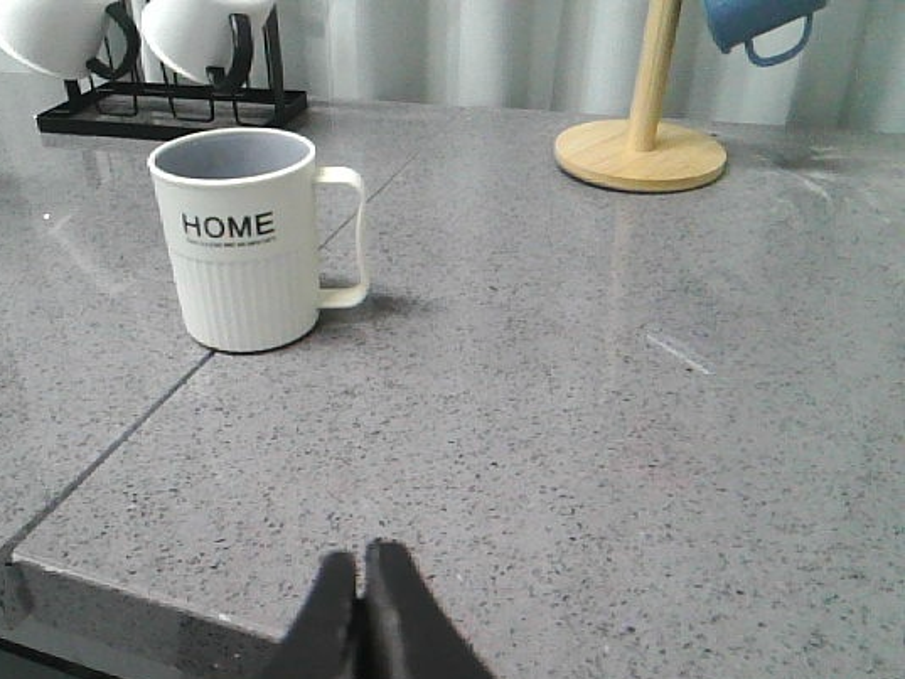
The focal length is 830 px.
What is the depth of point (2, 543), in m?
0.331
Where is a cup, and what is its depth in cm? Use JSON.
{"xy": [236, 189], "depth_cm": 38.4}
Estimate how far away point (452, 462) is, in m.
0.360
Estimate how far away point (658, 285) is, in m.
0.485
